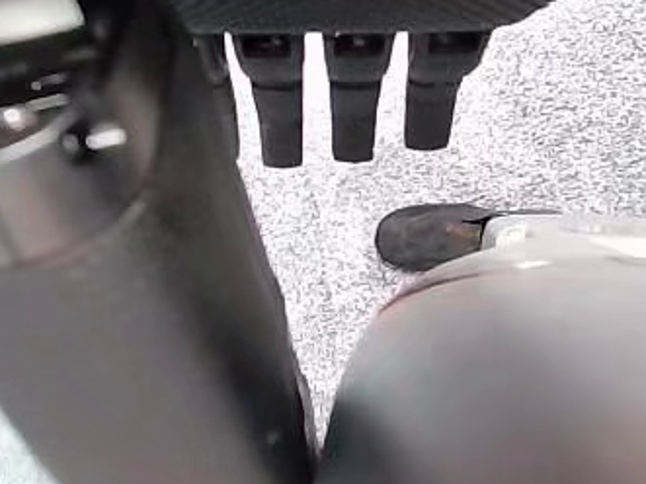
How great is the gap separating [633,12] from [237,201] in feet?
2.074

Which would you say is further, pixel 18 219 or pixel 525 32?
pixel 525 32

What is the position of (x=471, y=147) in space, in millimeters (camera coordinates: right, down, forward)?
(156, -102, 616)

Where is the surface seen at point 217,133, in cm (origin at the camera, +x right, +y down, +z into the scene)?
(-1.3, -1.3, 6.9)

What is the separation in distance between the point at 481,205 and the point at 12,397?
1.945 feet

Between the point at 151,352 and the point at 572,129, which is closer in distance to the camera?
the point at 151,352

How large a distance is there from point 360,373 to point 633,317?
0.056 metres

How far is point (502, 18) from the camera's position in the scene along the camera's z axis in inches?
2.90

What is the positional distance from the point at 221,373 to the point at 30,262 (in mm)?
28

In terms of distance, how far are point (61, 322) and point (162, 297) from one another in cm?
1.1

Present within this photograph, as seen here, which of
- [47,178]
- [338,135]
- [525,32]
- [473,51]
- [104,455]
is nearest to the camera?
[47,178]

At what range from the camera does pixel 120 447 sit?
0.075 m

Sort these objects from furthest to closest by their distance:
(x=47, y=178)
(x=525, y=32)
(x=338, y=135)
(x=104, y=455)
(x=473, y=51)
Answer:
(x=525, y=32) > (x=338, y=135) > (x=473, y=51) > (x=104, y=455) > (x=47, y=178)

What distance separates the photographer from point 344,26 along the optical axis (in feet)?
0.258

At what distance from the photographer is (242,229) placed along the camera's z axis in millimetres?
74

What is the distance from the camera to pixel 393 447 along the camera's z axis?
3.95 inches

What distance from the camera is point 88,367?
0.217 feet

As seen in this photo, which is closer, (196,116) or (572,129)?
(196,116)

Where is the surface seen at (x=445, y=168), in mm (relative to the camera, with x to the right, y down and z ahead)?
(130, -80, 624)

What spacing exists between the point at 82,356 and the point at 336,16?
5.2 cm

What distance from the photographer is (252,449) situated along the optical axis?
0.278 feet

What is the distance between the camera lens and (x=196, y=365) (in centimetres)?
7.2

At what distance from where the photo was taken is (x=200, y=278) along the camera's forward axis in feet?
0.222
